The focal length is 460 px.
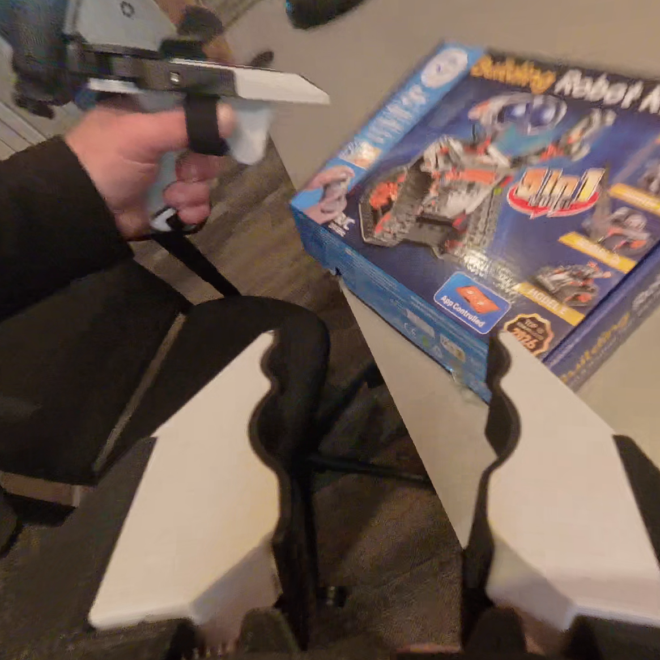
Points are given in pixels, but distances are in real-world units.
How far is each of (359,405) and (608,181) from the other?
1165 mm

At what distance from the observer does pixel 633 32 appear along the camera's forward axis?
0.42 m

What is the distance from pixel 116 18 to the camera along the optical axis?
12.264ft

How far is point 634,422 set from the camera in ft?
0.83

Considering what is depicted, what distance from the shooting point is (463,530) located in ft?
0.91

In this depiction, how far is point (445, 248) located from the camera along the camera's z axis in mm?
329

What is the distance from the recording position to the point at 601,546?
0.200 feet

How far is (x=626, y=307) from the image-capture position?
0.25 metres

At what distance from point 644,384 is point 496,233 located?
138 millimetres

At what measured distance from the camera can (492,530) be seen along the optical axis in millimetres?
66

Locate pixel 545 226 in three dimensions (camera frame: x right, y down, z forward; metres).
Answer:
(0.144, -0.066, 0.291)

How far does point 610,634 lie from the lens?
0.05m

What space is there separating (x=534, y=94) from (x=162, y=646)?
0.42 metres

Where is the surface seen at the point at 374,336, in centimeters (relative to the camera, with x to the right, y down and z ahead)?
(4.4, 0.8, 40.7)

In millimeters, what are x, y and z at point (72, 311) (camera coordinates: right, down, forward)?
(-488, -26, 977)
